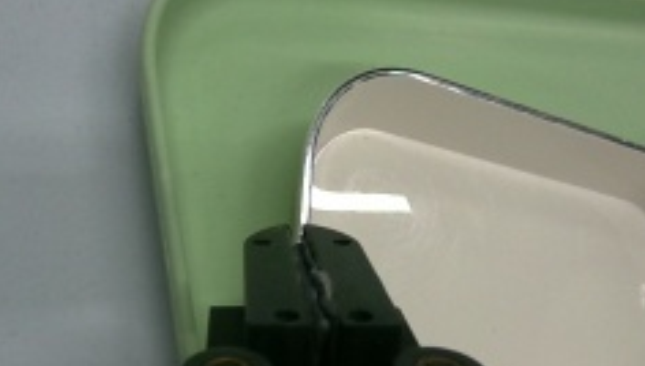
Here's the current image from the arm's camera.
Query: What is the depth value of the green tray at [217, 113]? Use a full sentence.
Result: The distance from the camera to the green tray at [217, 113] is 5.4 inches.
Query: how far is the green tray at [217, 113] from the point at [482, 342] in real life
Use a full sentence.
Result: The segment joining the point at [482, 342] and the green tray at [217, 113] has a length of 3.5 inches.
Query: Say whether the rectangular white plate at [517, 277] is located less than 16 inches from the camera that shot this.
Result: Yes
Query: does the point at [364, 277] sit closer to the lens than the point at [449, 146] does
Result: Yes
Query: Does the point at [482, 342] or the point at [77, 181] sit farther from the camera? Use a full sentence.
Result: Seen from the camera, of the point at [482, 342] and the point at [77, 181] the further one is the point at [482, 342].
